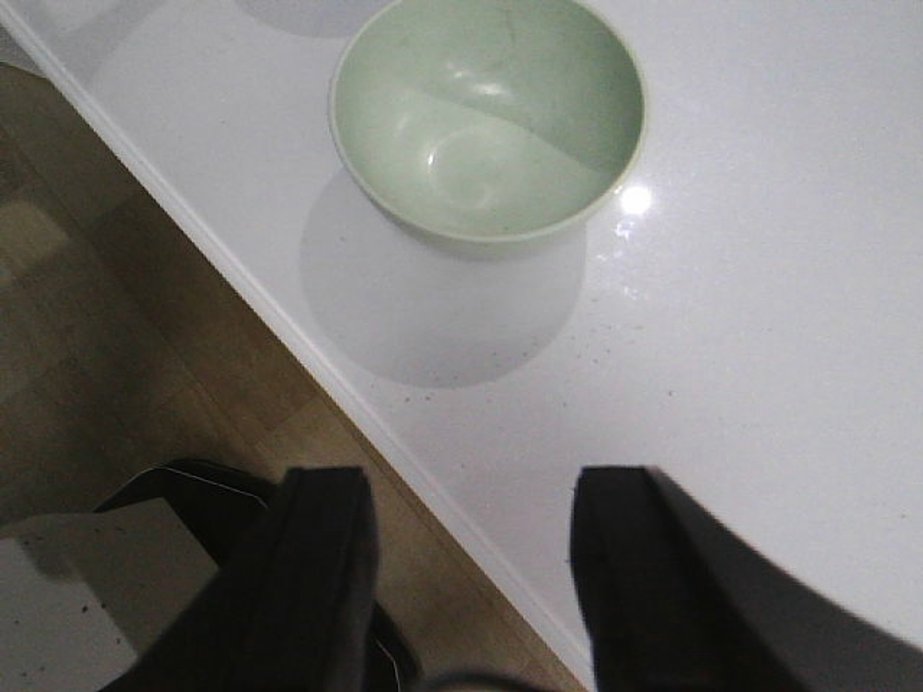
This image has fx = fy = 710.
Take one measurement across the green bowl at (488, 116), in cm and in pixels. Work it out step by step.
True size ~ 12.7 cm
Opposite edges: (330, 121), (642, 121)
Apparent size = 642 - 330 = 312 px
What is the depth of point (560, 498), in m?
0.301
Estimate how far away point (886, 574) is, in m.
0.291
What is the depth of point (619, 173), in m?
0.283
